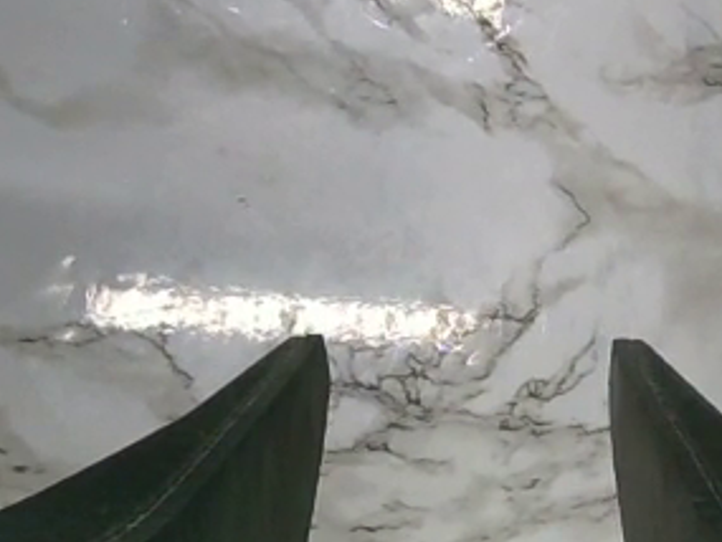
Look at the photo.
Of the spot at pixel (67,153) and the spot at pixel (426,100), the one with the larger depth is the spot at pixel (426,100).
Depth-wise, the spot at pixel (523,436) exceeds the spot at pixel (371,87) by 2.0 inches.
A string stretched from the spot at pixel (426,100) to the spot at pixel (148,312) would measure 2.9 inches.
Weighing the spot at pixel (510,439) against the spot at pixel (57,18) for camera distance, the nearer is the spot at pixel (57,18).
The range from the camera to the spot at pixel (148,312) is 8.2 inches.
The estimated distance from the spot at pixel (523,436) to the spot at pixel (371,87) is 4.2 inches.
